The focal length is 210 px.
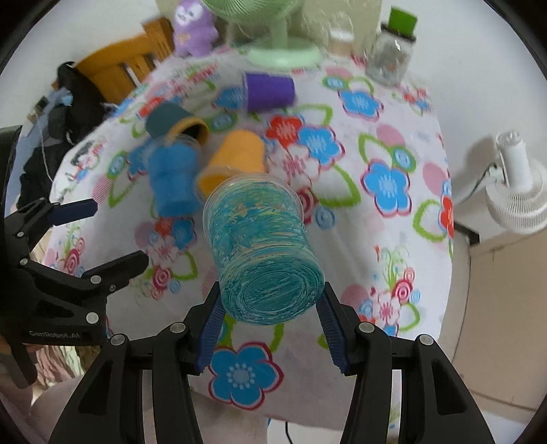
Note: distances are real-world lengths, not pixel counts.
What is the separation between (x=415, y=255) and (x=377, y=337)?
0.695ft

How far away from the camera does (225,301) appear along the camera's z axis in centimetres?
9.5

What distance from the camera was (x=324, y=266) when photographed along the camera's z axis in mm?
223

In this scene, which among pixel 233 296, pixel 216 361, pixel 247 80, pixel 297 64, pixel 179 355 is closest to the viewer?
pixel 179 355

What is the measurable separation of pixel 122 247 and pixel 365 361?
1.014ft

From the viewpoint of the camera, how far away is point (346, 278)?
21.8 centimetres

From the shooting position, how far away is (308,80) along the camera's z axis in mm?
316

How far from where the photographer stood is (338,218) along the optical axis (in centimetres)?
23.7

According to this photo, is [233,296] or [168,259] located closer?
[233,296]

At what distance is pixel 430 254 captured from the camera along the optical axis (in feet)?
0.713

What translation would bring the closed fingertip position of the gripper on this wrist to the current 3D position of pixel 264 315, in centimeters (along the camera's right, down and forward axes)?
(-0.5, 0.5, -2.8)

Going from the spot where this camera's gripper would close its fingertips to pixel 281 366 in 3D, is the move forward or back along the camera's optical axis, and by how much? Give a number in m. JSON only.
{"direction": "forward", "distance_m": 0.066}

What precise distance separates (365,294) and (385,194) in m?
0.130

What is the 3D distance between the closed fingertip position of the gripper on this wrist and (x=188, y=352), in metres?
0.074

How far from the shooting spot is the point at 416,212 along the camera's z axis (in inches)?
9.21

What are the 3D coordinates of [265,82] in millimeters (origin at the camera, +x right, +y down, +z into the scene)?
(-9, -212, 239)

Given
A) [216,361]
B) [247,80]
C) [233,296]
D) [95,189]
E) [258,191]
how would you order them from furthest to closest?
1. [95,189]
2. [247,80]
3. [216,361]
4. [258,191]
5. [233,296]

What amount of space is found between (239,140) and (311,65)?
303 millimetres

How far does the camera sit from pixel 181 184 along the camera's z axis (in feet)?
0.676

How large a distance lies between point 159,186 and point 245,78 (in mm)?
184

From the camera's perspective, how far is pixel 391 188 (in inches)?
9.64

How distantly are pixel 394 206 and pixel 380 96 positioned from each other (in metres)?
0.240

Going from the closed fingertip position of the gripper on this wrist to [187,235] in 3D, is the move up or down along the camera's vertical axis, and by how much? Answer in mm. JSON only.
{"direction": "up", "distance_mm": 35}

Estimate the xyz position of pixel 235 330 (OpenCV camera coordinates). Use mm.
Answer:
(-39, 105, 209)

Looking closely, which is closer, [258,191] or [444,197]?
[258,191]

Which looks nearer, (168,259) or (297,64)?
(168,259)

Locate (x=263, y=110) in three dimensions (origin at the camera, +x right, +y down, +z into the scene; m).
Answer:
(-0.013, -0.195, 0.292)
